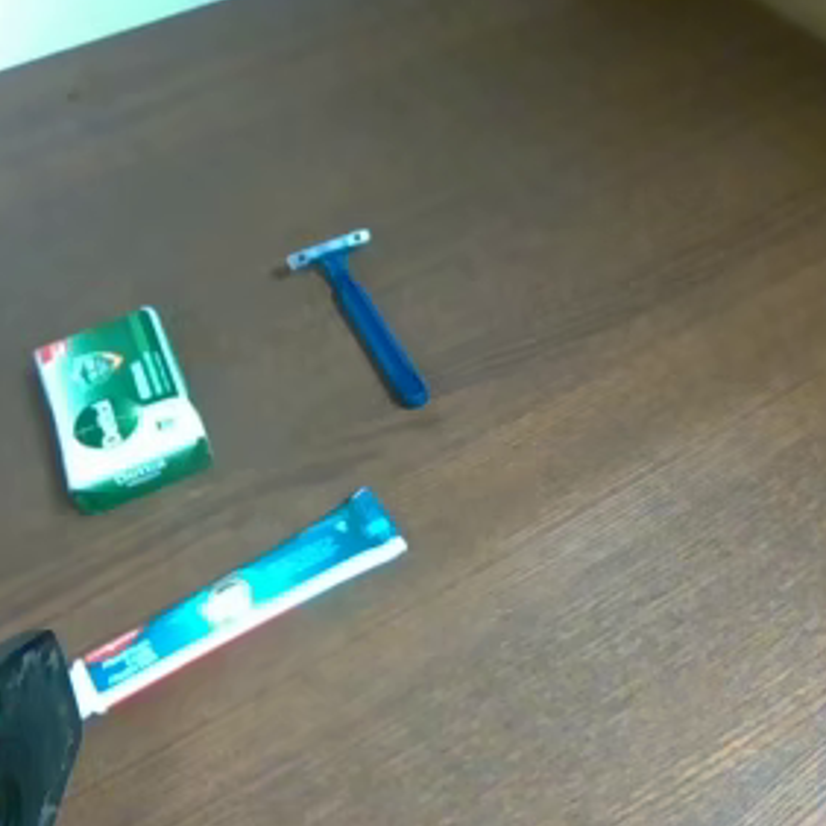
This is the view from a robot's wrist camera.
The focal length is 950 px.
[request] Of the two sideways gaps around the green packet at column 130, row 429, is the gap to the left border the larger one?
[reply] no
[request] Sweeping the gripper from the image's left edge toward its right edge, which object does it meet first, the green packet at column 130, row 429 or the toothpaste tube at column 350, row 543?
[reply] the green packet
